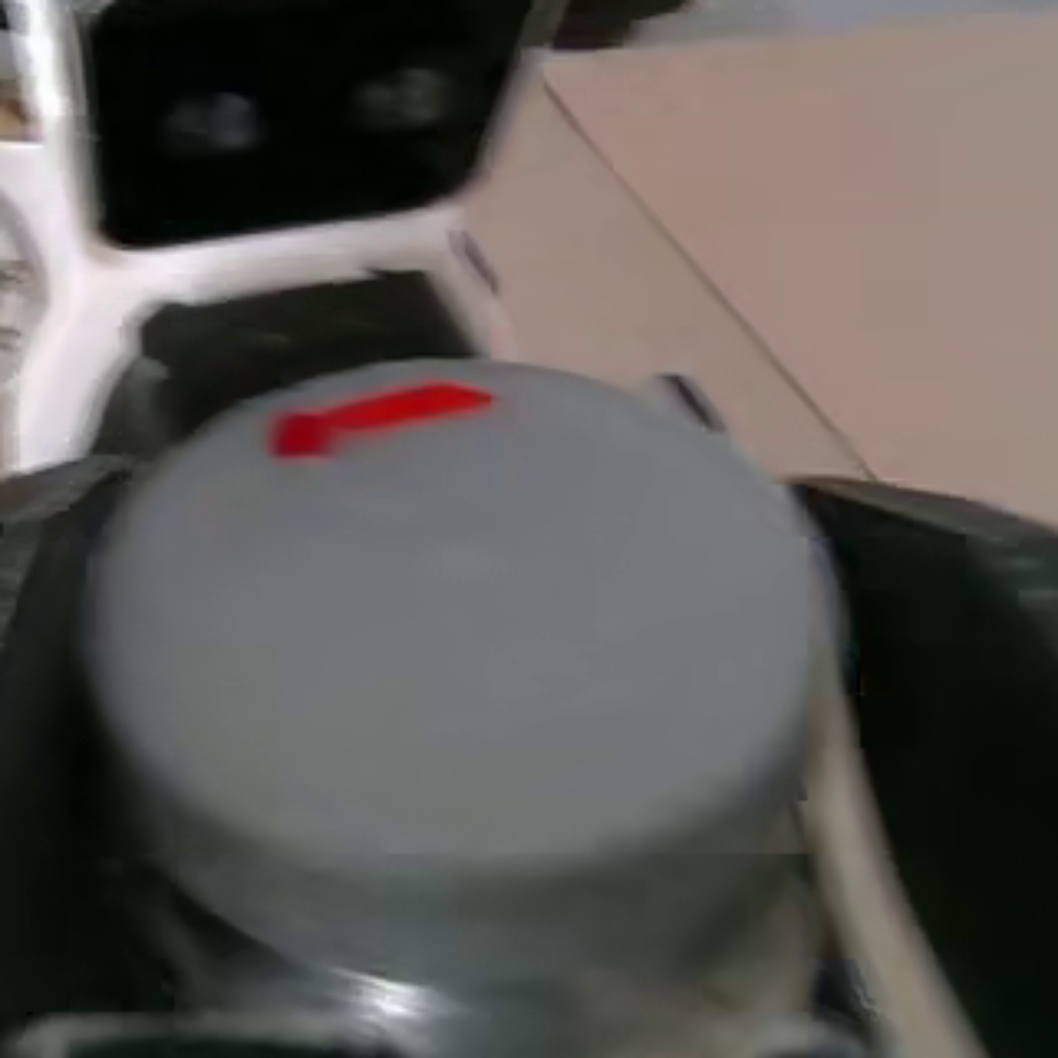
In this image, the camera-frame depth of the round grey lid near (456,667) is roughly 73 mm.
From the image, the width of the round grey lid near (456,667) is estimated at 41 mm.
